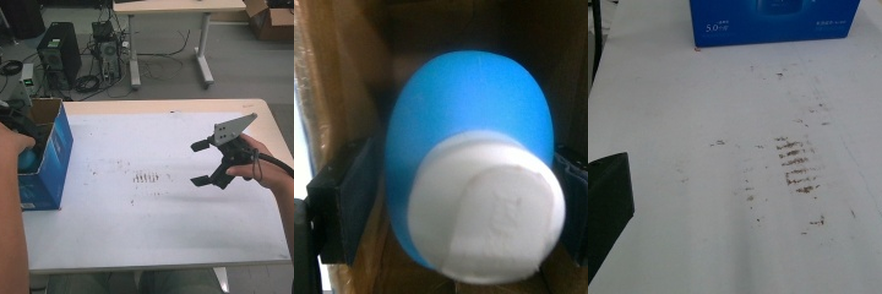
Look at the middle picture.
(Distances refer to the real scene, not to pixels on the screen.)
**Question:** distance the point at (457, 43) and the point at (304, 15)
**Answer:** ~178 millimeters

**Question:** distance the point at (303, 165) and the point at (355, 53)
**Answer:** ~185 millimeters

**Question:** distance the point at (468, 12) and the point at (333, 174)
**Answer:** ~203 millimeters

**Question:** The point at (457, 43) and the point at (309, 17): which of them is farther from the lens?
**Answer:** the point at (457, 43)

**Question:** How much extra distance from the camera does the point at (303, 165) have compared with the point at (333, 174)?
**Answer:** ~192 millimeters

**Question:** How far does the camera sit from the point at (468, 12)?
**Answer:** ~224 millimeters

**Question:** Along the viewing direction, how far away is the point at (304, 15)?
**Answer:** ~70 millimeters

**Question:** Range to the point at (355, 53)?
**Answer:** ~118 millimeters

